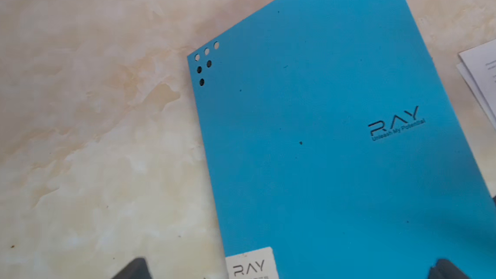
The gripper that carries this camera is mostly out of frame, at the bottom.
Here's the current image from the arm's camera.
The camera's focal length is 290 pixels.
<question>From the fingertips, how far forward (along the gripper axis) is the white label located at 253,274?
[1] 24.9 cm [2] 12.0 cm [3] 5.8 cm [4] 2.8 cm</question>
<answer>[2] 12.0 cm</answer>
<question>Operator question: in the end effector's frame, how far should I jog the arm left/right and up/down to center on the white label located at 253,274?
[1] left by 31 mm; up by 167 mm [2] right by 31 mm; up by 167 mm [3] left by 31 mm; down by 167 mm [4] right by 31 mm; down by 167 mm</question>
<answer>[3] left by 31 mm; down by 167 mm</answer>
